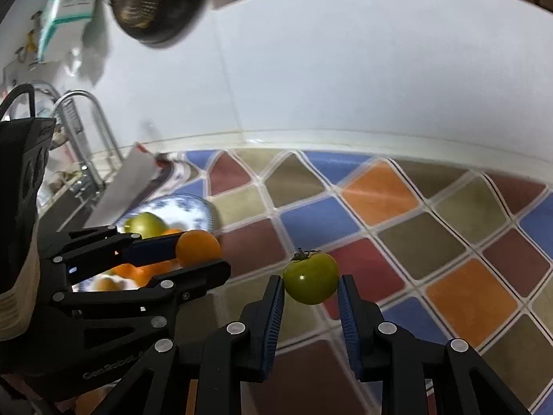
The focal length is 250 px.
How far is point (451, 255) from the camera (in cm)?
20.0
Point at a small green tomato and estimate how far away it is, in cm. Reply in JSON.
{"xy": [310, 278], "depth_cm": 11.5}
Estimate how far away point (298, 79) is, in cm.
25.8
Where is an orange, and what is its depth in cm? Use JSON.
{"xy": [195, 248], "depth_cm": 15.0}
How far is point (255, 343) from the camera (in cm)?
7.2
